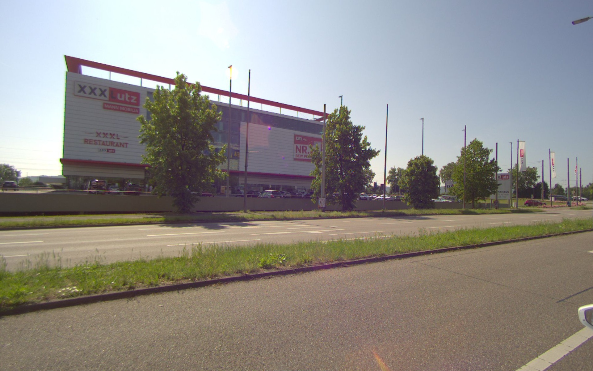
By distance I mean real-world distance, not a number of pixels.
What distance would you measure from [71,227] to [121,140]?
218 ft

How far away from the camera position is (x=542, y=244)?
8735mm

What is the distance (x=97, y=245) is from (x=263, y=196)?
2427 centimetres

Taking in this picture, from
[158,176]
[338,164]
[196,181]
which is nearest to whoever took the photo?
[158,176]

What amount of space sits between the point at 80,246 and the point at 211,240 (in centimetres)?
342

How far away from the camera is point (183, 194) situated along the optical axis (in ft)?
73.8

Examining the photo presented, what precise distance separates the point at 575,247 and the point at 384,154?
2608 centimetres

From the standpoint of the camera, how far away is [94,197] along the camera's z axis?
24.1 metres

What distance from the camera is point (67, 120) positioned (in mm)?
65172

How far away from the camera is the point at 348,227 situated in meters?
13.7

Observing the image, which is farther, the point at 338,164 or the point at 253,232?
the point at 338,164

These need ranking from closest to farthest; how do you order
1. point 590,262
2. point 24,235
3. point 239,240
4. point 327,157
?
point 590,262 → point 239,240 → point 24,235 → point 327,157

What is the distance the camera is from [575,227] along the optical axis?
42.2 feet

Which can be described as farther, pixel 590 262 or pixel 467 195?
pixel 467 195

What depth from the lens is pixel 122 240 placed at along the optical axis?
364 inches

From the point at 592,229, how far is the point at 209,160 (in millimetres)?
21724

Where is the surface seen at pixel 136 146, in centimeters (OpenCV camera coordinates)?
(-3870, -947, 7236)

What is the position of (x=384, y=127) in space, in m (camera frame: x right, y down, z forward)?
(9.56, -6.41, 33.79)

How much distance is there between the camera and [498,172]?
51881 mm

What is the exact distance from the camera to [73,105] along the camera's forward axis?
65857 millimetres

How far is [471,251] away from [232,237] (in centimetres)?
693

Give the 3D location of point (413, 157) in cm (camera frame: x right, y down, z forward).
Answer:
(1467, -373, 3889)

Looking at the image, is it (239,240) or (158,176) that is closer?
(239,240)
